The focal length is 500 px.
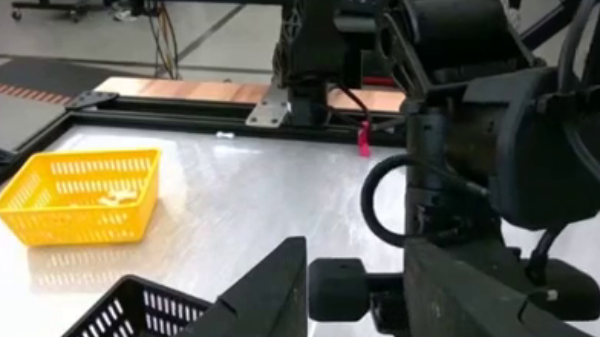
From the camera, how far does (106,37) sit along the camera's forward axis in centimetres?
372.8

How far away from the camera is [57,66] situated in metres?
3.307

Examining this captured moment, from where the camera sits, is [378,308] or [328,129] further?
[328,129]

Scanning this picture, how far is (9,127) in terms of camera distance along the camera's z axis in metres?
2.613

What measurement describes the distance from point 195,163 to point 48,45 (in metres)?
3.552

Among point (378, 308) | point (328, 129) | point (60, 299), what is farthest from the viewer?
point (328, 129)

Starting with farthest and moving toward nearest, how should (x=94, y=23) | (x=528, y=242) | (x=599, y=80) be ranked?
(x=94, y=23), (x=599, y=80), (x=528, y=242)

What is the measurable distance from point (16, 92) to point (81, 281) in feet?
9.694

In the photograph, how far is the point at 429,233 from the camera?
0.972 feet

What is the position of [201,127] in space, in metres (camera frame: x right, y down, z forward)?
(-0.143, -0.059, 0.727)

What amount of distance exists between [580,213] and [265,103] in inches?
22.73

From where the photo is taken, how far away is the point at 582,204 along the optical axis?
0.225 metres

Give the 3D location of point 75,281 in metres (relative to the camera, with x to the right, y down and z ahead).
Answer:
(-0.220, 0.110, 0.488)

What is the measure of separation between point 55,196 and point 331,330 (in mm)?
376

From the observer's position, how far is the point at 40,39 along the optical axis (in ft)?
12.303

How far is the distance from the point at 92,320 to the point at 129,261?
0.130 metres

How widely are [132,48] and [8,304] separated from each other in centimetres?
333.8

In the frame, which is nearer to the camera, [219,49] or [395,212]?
[395,212]

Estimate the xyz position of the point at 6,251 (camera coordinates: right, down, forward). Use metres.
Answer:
(-0.312, 0.089, 0.530)

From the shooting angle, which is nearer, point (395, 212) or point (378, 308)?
point (378, 308)

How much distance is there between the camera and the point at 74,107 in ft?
2.538

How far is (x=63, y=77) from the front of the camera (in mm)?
3157

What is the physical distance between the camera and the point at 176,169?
2.136 feet
